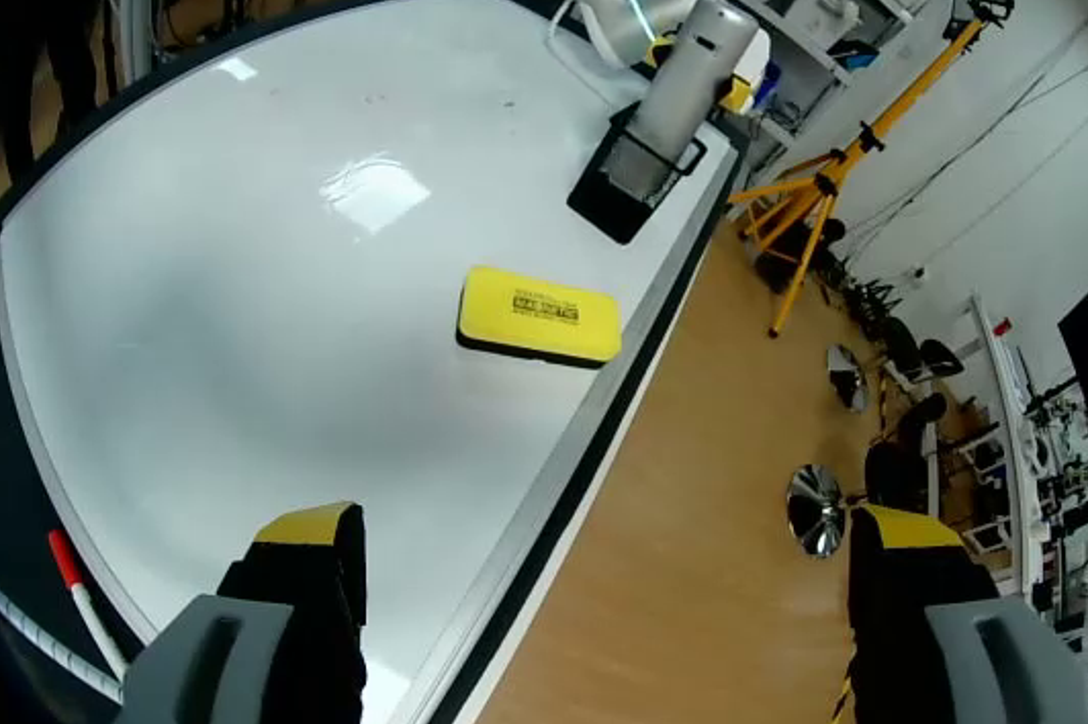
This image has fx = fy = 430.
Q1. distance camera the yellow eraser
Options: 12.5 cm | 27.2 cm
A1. 27.2 cm

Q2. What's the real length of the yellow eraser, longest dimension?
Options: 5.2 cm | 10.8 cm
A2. 10.8 cm

